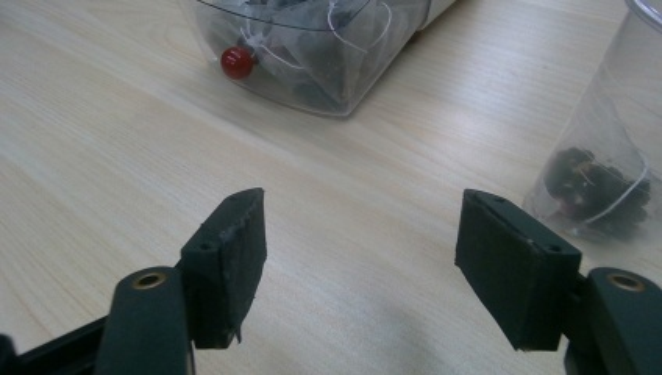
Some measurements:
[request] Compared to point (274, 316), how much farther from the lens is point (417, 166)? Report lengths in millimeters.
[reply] ~50 mm
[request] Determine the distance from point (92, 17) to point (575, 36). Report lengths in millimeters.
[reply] ~402 mm
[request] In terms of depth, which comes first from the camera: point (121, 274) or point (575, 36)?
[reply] Point (121, 274)
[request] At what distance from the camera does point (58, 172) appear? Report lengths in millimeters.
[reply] ~177 mm
